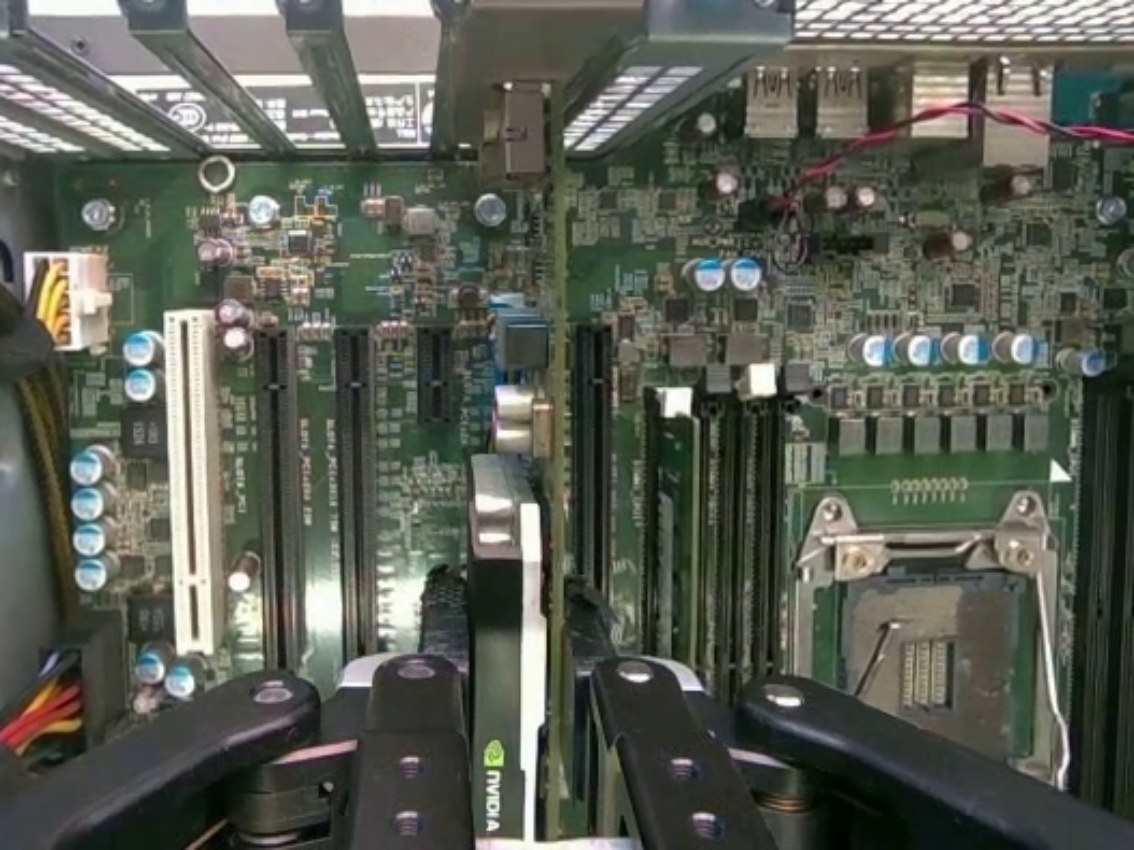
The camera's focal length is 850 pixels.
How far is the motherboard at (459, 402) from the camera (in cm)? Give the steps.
Real size ≈ 27.5 cm
Endpoints: (72, 373), (1082, 450)
Apparent size = √((1082 - 72)² + (450 - 373)²) = 1013 px
Depth = focal length × real size / apparent size = 850 × 27.5 / 1013 = 23.1 cm
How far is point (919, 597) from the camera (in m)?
0.233
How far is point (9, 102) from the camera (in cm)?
14.9
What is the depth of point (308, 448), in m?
0.222
